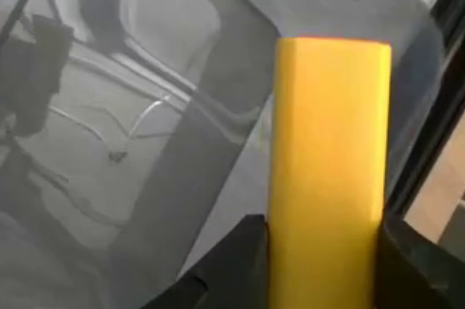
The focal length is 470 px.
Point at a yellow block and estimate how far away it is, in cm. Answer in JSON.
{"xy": [334, 70], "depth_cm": 9.2}
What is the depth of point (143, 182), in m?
0.209
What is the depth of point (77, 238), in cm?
19.6
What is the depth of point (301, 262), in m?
0.092
